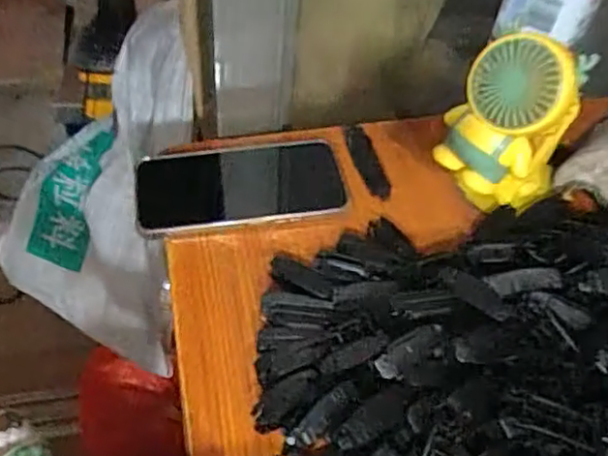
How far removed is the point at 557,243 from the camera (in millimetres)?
437

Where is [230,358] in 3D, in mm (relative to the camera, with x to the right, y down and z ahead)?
(-49, 87, 426)

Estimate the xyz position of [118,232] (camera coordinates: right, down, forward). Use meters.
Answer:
(-0.223, 0.006, 0.748)

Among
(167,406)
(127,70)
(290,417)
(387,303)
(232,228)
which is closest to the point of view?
(290,417)

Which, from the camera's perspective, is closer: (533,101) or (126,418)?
(533,101)

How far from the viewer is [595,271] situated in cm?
41.6

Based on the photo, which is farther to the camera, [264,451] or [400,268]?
[400,268]

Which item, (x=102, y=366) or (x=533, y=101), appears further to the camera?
(x=102, y=366)

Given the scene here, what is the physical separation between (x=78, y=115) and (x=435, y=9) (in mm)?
734

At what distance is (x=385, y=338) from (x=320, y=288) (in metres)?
0.063

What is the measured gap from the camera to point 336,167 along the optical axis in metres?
0.535

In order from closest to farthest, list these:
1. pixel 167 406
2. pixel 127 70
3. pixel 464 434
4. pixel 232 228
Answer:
pixel 464 434 → pixel 232 228 → pixel 127 70 → pixel 167 406

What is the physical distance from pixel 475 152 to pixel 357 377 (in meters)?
0.173

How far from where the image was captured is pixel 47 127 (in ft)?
4.271

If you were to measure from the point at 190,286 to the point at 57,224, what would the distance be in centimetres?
48.2

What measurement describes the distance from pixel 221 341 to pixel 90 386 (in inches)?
21.59

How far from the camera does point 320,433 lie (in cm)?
37.4

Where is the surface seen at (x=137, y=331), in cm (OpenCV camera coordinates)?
(-19.4, 12.1, 73.1)

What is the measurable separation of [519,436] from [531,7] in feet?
1.046

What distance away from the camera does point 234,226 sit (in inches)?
19.09

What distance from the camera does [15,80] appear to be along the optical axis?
1447 mm

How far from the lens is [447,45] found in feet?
3.860

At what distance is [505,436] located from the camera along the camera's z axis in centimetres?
33.7
